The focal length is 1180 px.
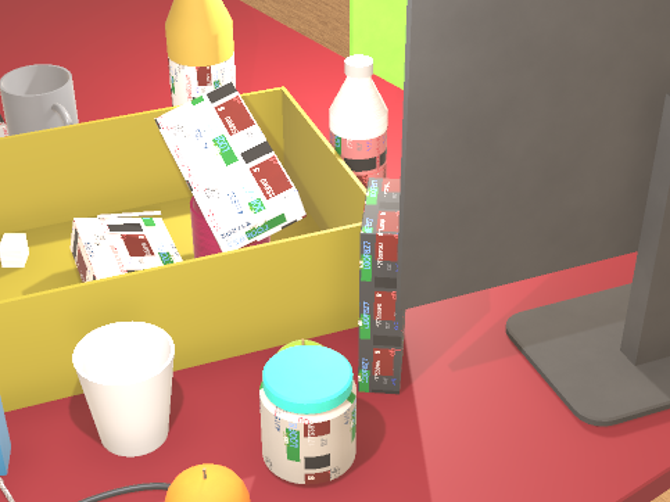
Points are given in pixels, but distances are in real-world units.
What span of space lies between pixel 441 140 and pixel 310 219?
1.422ft

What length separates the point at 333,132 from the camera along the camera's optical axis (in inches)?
49.71

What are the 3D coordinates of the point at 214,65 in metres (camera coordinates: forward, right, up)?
(1.321, -0.136, 0.208)

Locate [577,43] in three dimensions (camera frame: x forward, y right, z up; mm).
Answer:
(911, 186, 159)

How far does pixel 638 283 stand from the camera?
1.069m

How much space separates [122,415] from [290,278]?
0.217m

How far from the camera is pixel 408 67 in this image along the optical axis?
34.02 inches

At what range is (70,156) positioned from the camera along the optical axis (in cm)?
128.2

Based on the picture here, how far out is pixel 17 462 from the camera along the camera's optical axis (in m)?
1.011

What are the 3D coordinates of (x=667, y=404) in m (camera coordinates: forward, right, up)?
(1.063, 0.299, -0.138)

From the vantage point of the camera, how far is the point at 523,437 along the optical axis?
1.039 m

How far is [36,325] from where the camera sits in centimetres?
102.7

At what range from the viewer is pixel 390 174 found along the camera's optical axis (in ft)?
4.643

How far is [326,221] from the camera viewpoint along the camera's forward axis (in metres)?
1.283
